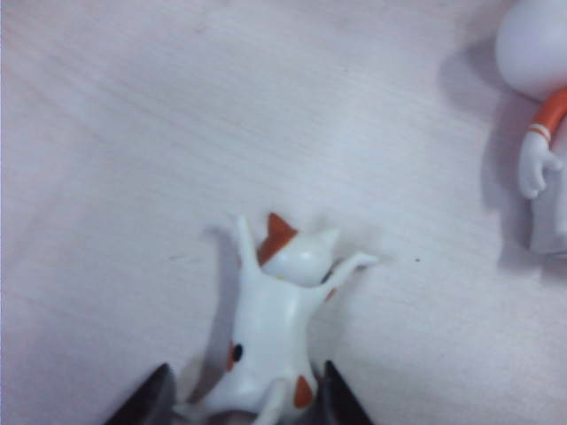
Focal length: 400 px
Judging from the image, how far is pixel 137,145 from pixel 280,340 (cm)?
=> 7.8 cm
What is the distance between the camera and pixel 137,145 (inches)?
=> 5.1 in
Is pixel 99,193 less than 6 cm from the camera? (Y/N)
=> N
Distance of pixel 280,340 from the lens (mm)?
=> 95 mm
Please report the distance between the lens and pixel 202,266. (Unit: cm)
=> 11.6 cm
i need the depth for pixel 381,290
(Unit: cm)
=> 11.3 cm
